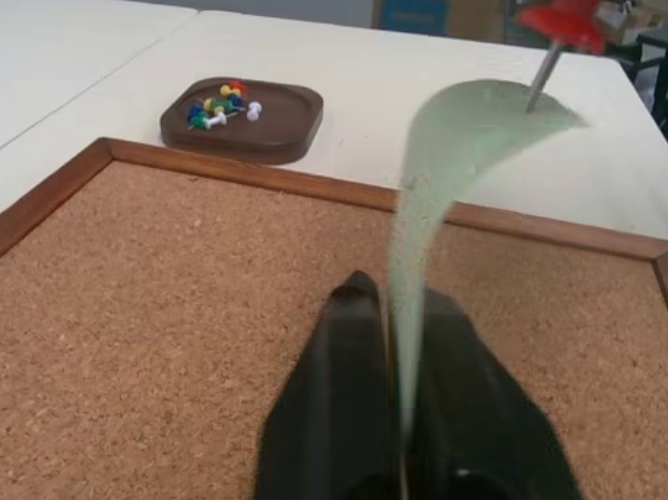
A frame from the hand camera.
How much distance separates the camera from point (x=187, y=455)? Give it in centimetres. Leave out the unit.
16

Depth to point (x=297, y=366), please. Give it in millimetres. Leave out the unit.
73

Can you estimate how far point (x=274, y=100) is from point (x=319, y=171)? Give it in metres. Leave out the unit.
0.08

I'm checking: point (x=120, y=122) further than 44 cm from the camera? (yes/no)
no

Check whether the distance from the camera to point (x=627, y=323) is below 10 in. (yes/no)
yes

